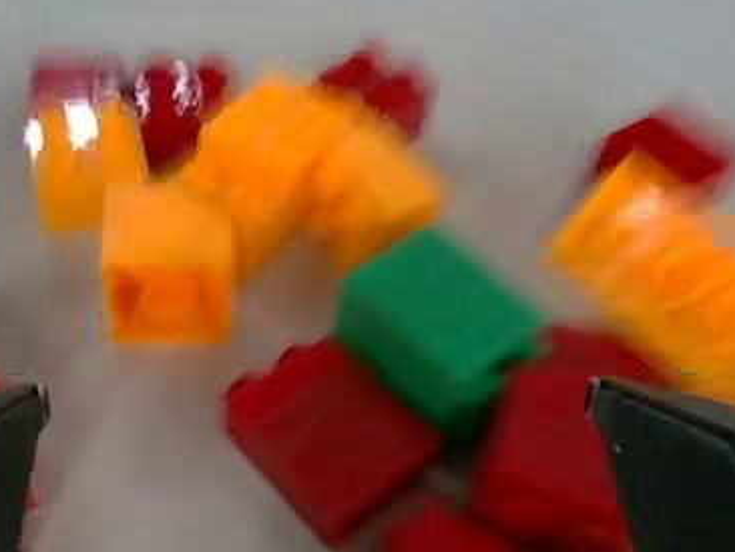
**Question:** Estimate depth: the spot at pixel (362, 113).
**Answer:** 24.1 cm

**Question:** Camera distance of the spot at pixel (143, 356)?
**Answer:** 19.3 cm

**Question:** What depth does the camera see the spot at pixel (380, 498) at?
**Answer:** 16.6 cm

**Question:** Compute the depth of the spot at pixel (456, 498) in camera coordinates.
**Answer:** 17.7 cm

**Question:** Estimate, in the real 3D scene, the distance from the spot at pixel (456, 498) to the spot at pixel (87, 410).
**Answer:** 8.8 cm

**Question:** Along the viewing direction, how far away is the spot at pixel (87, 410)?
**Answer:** 18.0 cm

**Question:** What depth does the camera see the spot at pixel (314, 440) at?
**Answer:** 16.9 cm

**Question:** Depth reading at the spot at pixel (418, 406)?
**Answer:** 17.8 cm

